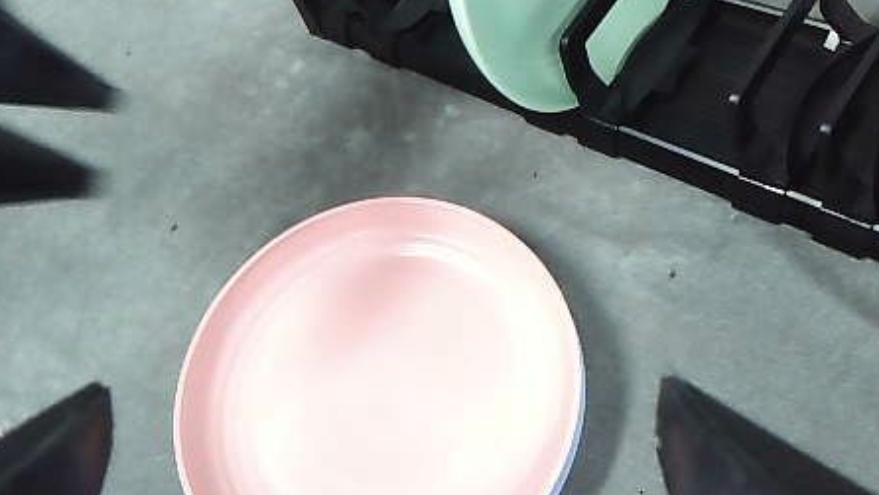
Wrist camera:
The rack near (878, 144) to the right of the gripper? Reply YES or NO. -> YES
Toward the pink plate near (379, 397): must the rack near (878, 144) shift left or right in the frame? -> Left
If the gripper moves 0.4 m straight forward, do its fingertips undershoot the position level with the rack near (878, 144)? Reply YES or NO. -> NO
